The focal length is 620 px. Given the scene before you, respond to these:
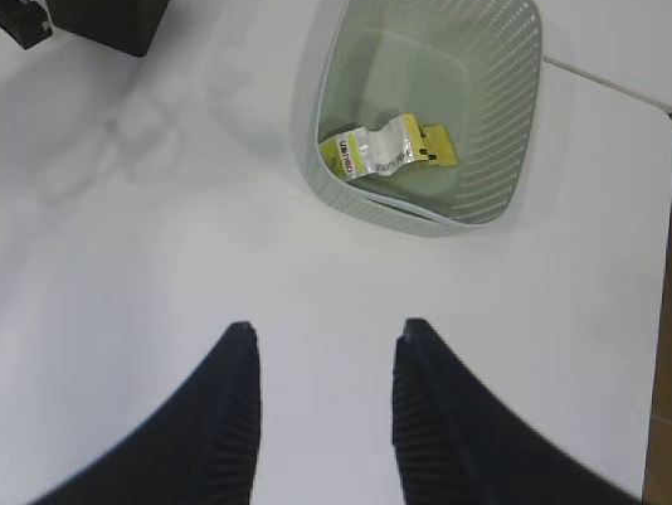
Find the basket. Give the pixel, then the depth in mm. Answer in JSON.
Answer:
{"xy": [428, 6], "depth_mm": 508}

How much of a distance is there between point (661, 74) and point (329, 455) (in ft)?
1.543

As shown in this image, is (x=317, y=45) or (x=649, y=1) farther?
(x=649, y=1)

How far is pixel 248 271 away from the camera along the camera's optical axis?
46.8cm

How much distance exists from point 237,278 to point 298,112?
14.8 centimetres

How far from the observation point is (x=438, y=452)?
8.8 cm

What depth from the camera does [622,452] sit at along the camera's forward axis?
1.651 ft

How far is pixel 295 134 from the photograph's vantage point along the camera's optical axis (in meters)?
0.499

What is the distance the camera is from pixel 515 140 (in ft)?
1.498

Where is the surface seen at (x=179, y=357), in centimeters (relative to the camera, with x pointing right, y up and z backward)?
(-11.1, -7.4, -44.5)

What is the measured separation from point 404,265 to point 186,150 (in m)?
0.194

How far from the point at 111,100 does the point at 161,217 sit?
0.333 ft

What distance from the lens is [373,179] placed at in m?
0.502

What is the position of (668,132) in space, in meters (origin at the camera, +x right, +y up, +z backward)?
(0.313, 0.113, -0.582)

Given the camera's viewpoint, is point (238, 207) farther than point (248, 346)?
Yes

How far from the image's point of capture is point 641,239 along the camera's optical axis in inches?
21.64

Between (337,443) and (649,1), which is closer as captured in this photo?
(337,443)

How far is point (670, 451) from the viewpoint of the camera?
50.86 inches
